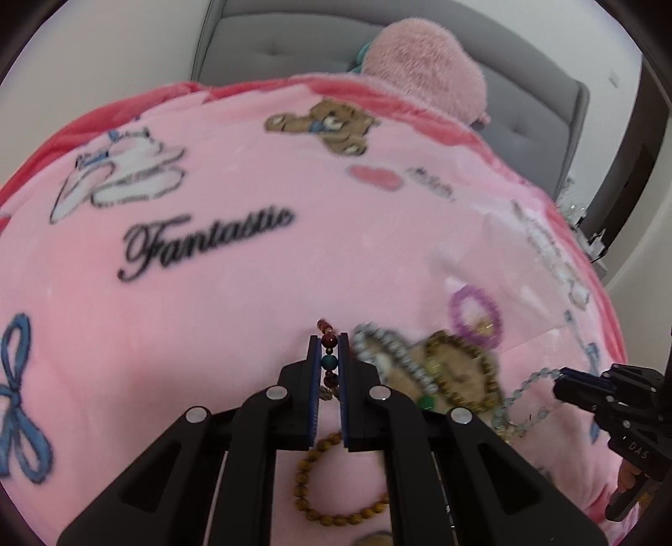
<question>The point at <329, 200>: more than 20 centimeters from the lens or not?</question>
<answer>yes</answer>
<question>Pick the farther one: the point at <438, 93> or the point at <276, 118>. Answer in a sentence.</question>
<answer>In terms of distance to the camera, between the point at <438, 93> and the point at <276, 118> the larger belongs to the point at <438, 93>.</answer>
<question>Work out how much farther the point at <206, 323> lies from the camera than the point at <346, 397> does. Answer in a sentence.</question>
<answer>Compared with the point at <346, 397>, the point at <206, 323> is farther from the lens by 7.7 centimeters.</answer>
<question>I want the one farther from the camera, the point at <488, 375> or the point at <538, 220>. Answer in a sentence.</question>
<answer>Looking at the point at <488, 375> and the point at <538, 220>, the one further back is the point at <538, 220>.</answer>
